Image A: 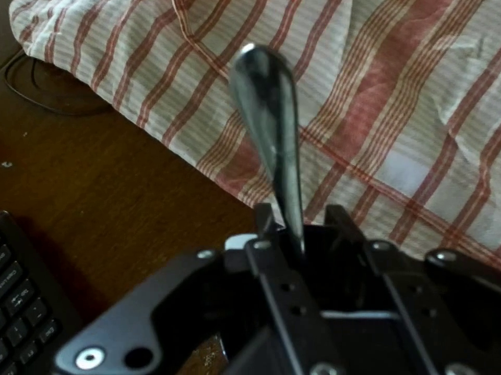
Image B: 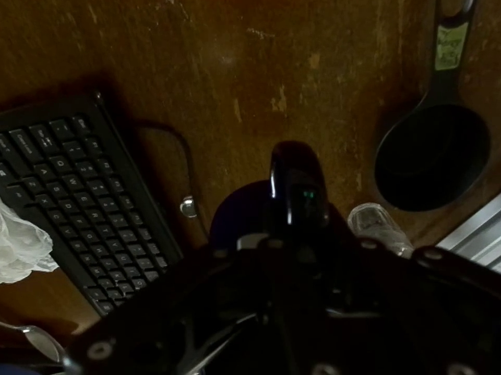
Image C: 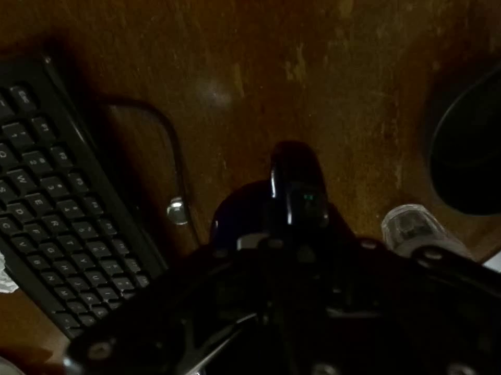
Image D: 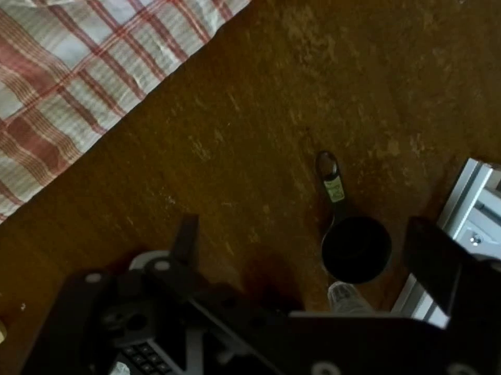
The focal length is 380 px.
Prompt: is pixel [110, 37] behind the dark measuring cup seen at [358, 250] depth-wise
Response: Nope

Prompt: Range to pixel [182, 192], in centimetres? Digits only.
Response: 43.2

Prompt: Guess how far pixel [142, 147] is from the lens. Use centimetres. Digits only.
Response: 40.5

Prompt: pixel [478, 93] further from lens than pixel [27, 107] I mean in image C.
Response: Yep

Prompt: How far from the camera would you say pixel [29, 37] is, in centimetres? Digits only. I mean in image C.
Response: 20.8

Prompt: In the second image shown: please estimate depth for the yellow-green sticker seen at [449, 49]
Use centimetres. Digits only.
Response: 24.2

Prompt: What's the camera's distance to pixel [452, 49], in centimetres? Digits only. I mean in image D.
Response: 40.2

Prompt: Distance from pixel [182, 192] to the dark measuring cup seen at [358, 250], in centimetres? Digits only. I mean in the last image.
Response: 22.9

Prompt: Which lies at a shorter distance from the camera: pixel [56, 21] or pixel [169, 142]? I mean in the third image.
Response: pixel [56, 21]

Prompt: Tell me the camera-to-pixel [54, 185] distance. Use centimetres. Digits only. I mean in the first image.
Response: 31.5

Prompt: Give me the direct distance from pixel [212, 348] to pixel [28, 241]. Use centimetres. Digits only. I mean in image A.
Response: 16.0

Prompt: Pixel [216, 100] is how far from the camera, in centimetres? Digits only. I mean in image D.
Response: 39.5

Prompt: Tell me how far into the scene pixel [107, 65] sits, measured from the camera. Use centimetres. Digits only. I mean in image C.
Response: 21.8

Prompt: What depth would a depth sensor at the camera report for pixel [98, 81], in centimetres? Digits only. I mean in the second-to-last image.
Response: 22.3

